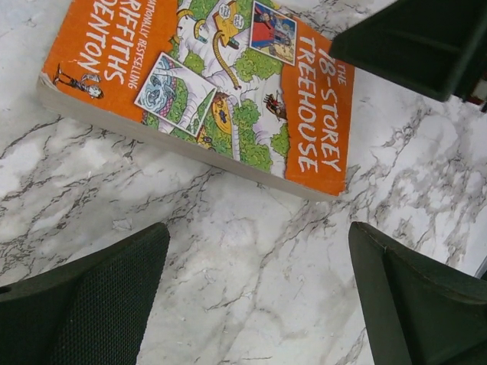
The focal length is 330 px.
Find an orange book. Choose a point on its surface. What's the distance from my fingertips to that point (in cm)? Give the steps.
Where the fingertips would meet: pixel (257, 229), depth ≈ 14.9 cm
Orange book: pixel (209, 76), depth ≈ 20.7 cm
Forward = object depth - fingertip depth = 20.7 - 14.9 = 5.8 cm
Right of the fingertips ≈ -3.3 cm
Down from the fingertips ≈ -8.8 cm
Straight-line distance = √(forward² + right² + down²) = √(5.8² + (-3.3)² + (-8.8)²) = 11.0 cm
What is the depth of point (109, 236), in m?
0.196
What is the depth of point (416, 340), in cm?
8.3
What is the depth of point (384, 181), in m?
0.331
